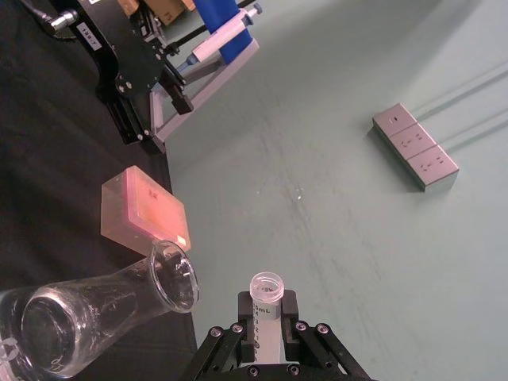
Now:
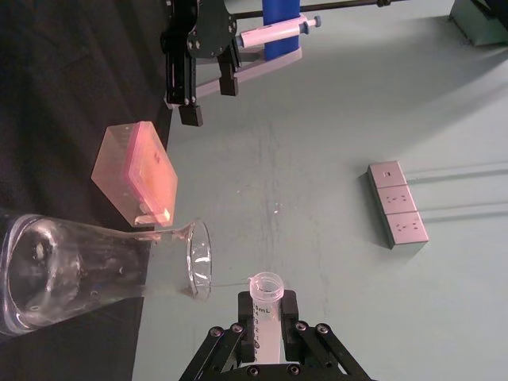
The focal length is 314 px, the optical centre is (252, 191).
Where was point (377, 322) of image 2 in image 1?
[435, 268]
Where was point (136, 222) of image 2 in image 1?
hidden
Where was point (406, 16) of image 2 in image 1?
out of view
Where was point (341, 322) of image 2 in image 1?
[399, 280]
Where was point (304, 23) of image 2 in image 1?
[245, 16]
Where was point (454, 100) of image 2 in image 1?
[438, 18]
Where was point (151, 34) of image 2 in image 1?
hidden
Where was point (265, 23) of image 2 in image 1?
[211, 32]
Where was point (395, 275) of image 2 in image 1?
[437, 215]
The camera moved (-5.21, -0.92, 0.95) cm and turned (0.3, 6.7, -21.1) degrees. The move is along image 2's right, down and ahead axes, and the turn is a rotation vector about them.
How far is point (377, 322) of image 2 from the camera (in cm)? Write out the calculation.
In image 1: (435, 268)
Lens distortion: small
Without the rotation = (435, 268) rotated by (-0.3, -6.7, 21.1) degrees = (352, 317)
Disparity in x = 352 - 377 = -25 px
Pixels from centre = 352 - 252 = 100 px
Depth = (focal length * move right - pixels from centre * move ahead) / disparity = (314 * (-5.21) - 100 * 0.95) / (-25) = (-1635.94 - 95) / (-25) = -1730.94 / (-25) = 69.2 cm
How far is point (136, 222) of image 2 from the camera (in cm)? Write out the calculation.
In image 1: hidden, so can't triangulate
Depth: about 40.1 cm
